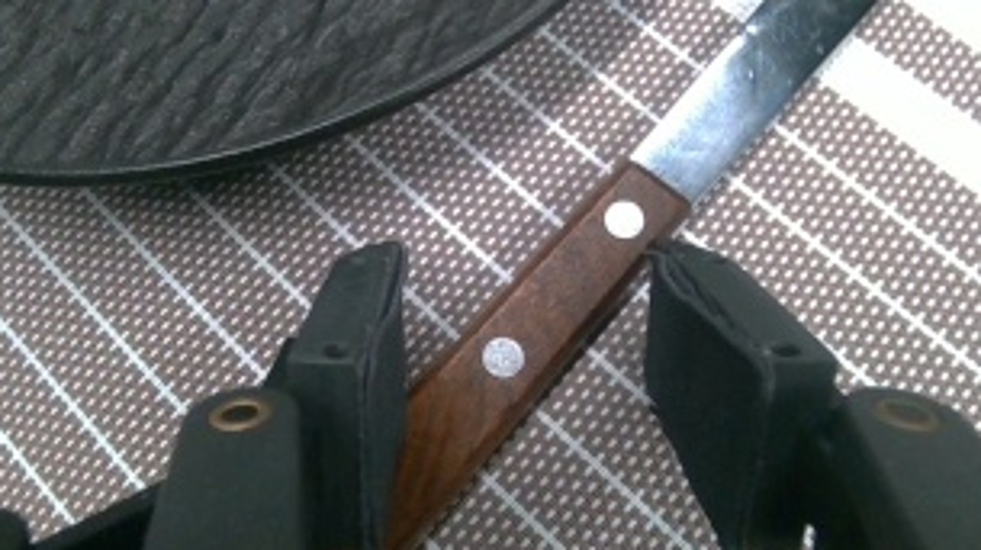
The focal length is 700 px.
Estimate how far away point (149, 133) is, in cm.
10.2
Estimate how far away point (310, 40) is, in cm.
10.9
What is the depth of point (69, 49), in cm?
11.2
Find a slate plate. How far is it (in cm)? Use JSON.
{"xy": [49, 24], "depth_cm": 11.5}
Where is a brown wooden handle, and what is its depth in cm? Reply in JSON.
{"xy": [471, 406], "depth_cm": 9.1}
